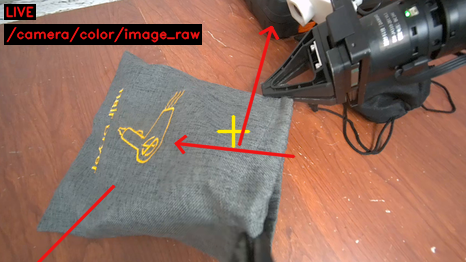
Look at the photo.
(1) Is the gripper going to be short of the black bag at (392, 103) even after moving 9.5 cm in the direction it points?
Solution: yes
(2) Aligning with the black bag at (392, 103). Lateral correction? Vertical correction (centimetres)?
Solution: 19.9 cm right, 0.5 cm up
